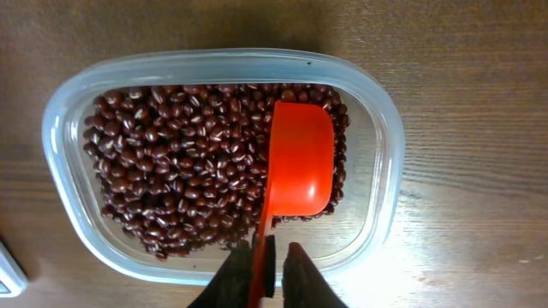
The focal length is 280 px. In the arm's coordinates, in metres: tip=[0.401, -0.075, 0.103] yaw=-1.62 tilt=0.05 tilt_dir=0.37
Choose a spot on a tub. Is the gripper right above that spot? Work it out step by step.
Tub: at (376, 102)
Going straight down, the gripper lands at: (273, 201)
Offset right in the picture ≈ 0.041 m
Offset up in the picture ≈ 0.046 m
Picture right, in the arm's axes = (cos(yaw), sin(yaw)) = (cos(-1.62), sin(-1.62)) = (-0.049, -0.999)
Picture up, in the arm's axes = (-sin(yaw), cos(yaw)) = (0.999, -0.049)
Move = offset right × picture right + offset up × picture up = 0.041 × (-0.049, -0.999) + 0.046 × (0.999, -0.049) = (0.044, -0.043) m
Goal = tip + move = (0.401, -0.075) + (0.044, -0.043) = (0.445, -0.118) m
Length of the move = √(0.044² + (-0.043)²) = 0.062 m
Lined up (within 0.02 m)? 0.062 ≥ 0.02, so no
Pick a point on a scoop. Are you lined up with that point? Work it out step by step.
Scoop: at (299, 158)
Going straight down, the gripper lands at: (273, 201)
Offset right in the picture ≈ 0.011 m
Offset up in the picture ≈ 0.020 m
Picture right, in the arm's axes = (cos(yaw), sin(yaw)) = (cos(-1.62), sin(-1.62)) = (-0.049, -0.999)
Picture up, in the arm's axes = (-sin(yaw), cos(yaw)) = (0.999, -0.049)
Move = offset right × picture right + offset up × picture up = 0.011 × (-0.049, -0.999) + 0.020 × (0.999, -0.049) = (0.019, -0.012) m
Goal = tip + move = (0.401, -0.075) + (0.019, -0.012) = (0.420, -0.087) m
Length of the move = √(0.019² + (-0.012)²) = 0.022 m
Lined up (within 0.02 m)? 0.022 ≥ 0.02, so no
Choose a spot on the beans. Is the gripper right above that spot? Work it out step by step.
Beans: at (179, 171)
Going straight down, the gripper lands at: (273, 201)
Offset right in the picture ≈ -0.048 m
Offset up in the picture ≈ 0.006 m
Picture right, in the arm's axes = (cos(yaw), sin(yaw)) = (cos(-1.62), sin(-1.62)) = (-0.049, -0.999)
Picture up, in the arm's axes = (-sin(yaw), cos(yaw)) = (0.999, -0.049)
Move = offset right × picture right + offset up × picture up = -0.048 × (-0.049, -0.999) + 0.006 × (0.999, -0.049) = (0.008, 0.048) m
Goal = tip + move = (0.401, -0.075) + (0.008, 0.048) = (0.409, -0.027) m
Length of the move = √(0.008² + 0.048²) = 0.049 m
Lined up (within 0.02 m)? 0.049 ≥ 0.02, so no
